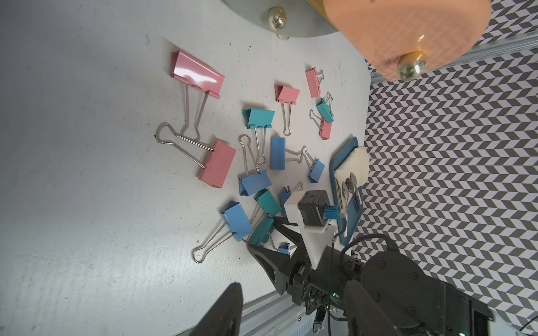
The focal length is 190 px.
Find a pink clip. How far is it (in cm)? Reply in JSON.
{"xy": [191, 72], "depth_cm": 20.1}
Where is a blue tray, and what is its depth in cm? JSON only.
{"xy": [339, 158], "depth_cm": 57.3}
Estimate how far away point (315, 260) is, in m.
0.233
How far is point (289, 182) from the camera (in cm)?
38.5
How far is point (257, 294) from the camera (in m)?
0.329
